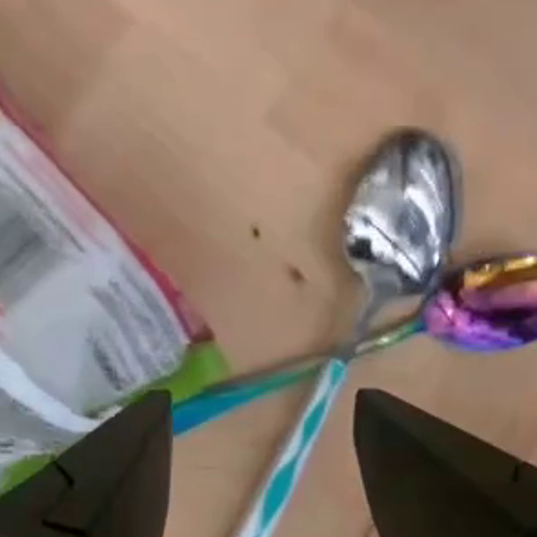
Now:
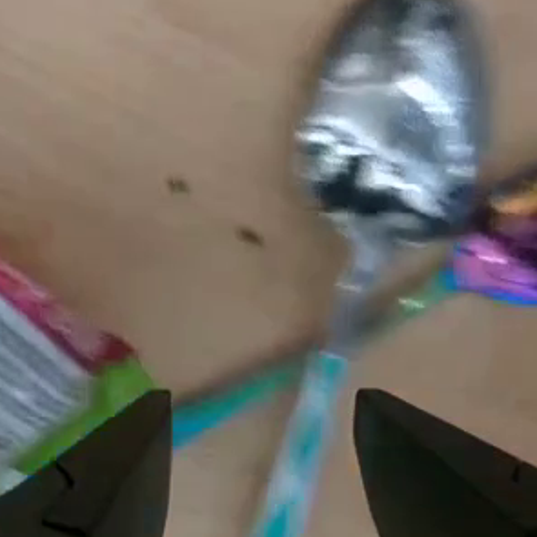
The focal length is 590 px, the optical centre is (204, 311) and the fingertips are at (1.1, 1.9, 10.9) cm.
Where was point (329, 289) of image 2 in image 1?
[341, 317]
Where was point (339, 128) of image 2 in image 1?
[367, 214]
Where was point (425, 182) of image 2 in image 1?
[411, 258]
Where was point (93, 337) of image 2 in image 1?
[199, 322]
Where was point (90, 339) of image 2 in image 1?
[197, 322]
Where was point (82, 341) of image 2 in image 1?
[193, 323]
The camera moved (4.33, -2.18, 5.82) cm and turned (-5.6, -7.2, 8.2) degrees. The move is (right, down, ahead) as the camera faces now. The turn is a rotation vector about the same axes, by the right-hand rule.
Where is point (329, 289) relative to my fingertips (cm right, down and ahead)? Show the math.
Same point in image 1: (341, 317)
Lens distortion: small
Corrected for the turn = (341, 317) rotated by (5.6, 7.2, -8.2) degrees = (418, 232)
Disparity in x = 418 − 329 = 89 px
Pixels from centre = 418 − 204 = 214 px
Depth = (focal length × move right − pixels from centre × move ahead) / disparity = (590 × 4.33 − 214 × 5.82) / 89 = (2554.7 − 1245.48) / 89 = 1309.22 / 89 = 14.7 cm
Right of the camera = (x − centre x) × depth / focal length = (329 − 204) × 14.7 / 590 = 3.1 cm
Down from the camera = (y − centre y) × depth / focal length = (289 − 311) × 14.7 / 590 = -0.5 cm
From the fingertips = (right, down, depth) − fingertips = (3.1, -0.5, 14.7) − (1.1, 1.9, 10.9) = (2.0, -2.4, 3.8) cm
Between the fingers? no
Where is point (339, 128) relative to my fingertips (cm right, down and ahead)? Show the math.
Same point in image 1: (367, 214)
Lens distortion: small
Corrected for the turn = (367, 214) rotated by (5.6, 7.2, -8.2) degrees = (434, 119)
Disparity in x = 434 − 339 = 95 px
Pixels from centre = 434 − 204 = 230 px
Depth = (focal length × move right − pixels from centre × move ahead) / disparity = (590 × 4.33 − 230 × 5.82) / 95 = (2554.7 − 1338.6) / 95 = 1216.1 / 95 = 12.8 cm
Right of the camera = (x − centre x) × depth / focal length = (339 − 204) × 12.8 / 590 = 2.9 cm
Down from the camera = (y − centre y) × depth / focal length = (128 − 311) × 12.8 / 590 = -4.0 cm
From the fingertips = (right, down, depth) − fingertips = (2.9, -4.0, 12.8) − (1.1, 1.9, 10.9) = (1.8, -5.9, 1.9) cm
Between the fingers? no
